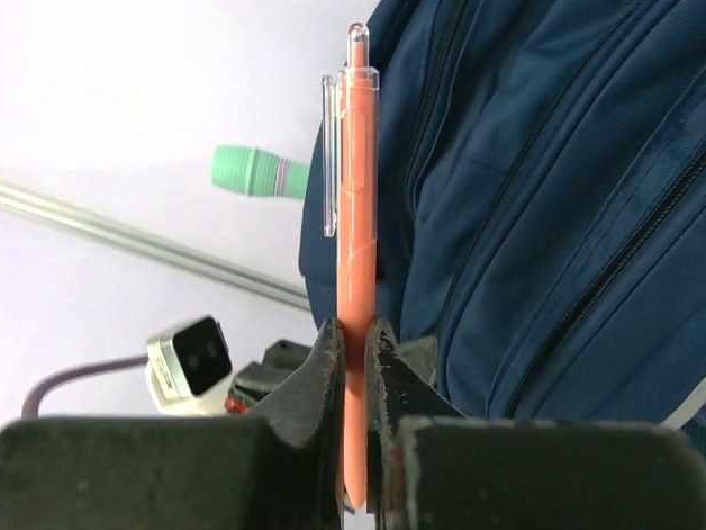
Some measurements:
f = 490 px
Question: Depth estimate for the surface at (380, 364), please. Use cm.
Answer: 10.4 centimeters

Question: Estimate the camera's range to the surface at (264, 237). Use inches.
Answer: 30.5 inches

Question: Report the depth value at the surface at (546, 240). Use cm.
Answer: 20.3 centimeters

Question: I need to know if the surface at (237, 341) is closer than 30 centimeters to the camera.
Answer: no

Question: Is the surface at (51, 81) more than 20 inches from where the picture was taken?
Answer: yes

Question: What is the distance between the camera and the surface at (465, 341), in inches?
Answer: 8.7 inches

